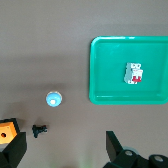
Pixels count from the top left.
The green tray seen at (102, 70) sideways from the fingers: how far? 12.3 cm to the right
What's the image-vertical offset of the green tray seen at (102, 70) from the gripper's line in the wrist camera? 7.3 cm up
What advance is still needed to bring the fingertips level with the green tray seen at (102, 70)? 38.5 cm
